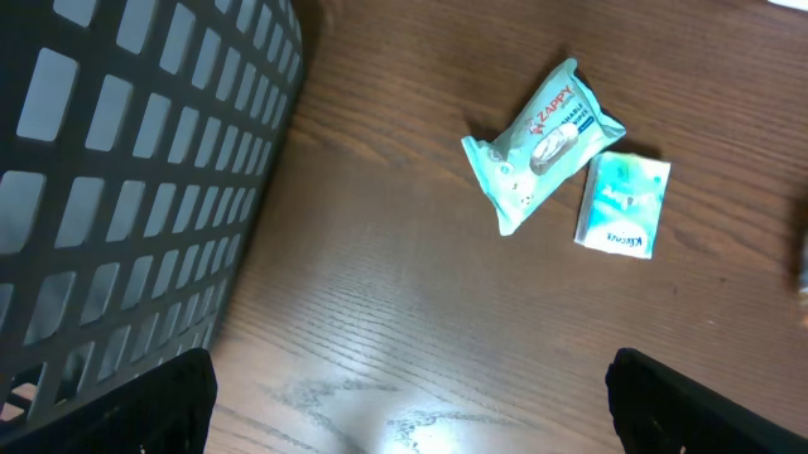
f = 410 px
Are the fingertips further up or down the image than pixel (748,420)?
In the image, the fingertips appear further up.
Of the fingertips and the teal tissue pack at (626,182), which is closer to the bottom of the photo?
The fingertips are closer to the bottom edge than the teal tissue pack at (626,182).
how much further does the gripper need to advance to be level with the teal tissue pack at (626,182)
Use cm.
It's 21.8 cm.
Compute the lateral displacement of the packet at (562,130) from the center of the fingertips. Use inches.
Just about 4.4 in right.
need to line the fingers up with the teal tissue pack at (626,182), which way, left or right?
For the teal tissue pack at (626,182), it's right.
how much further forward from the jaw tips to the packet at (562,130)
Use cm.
About 22.8 cm along the axis.
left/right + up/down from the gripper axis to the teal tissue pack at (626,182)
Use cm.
Shift 16.3 cm right and 3.1 cm down.
